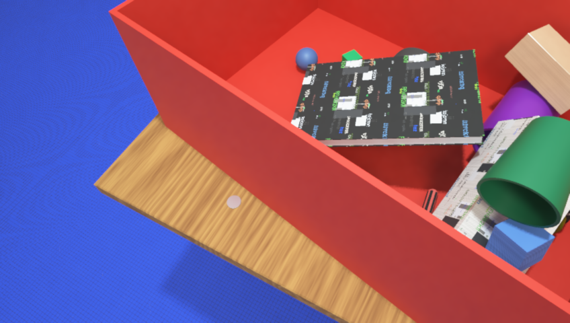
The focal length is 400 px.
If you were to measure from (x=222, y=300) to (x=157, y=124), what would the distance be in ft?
2.254

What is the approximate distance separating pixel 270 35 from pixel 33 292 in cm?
108.8

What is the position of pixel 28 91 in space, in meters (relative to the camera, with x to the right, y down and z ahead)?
(-1.101, -0.302, 1.710)

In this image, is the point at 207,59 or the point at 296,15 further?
the point at 296,15

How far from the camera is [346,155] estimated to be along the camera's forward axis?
0.603 m

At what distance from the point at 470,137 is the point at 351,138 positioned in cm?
13.3

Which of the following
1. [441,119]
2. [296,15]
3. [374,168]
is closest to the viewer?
[441,119]

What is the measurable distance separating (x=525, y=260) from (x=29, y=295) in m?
1.346

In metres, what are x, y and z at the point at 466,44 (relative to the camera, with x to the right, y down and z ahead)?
(0.288, -0.185, 0.633)

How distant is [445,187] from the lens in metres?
0.562

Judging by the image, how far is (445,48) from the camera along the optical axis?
66.4 centimetres

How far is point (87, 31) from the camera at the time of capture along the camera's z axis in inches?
75.24

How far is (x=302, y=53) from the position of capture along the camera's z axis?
0.678 m

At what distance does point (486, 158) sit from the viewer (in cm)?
44.9

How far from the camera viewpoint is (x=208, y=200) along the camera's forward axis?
57.8cm

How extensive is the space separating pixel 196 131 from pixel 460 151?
38.8cm

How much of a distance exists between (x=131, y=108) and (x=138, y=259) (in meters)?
0.655

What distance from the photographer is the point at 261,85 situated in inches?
27.39

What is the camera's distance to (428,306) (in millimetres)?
412

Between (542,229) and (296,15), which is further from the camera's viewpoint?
(296,15)

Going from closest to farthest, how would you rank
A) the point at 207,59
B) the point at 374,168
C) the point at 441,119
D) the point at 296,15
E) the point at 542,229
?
the point at 542,229, the point at 441,119, the point at 374,168, the point at 207,59, the point at 296,15

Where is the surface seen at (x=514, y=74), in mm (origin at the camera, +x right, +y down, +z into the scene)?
(352, -133, 610)
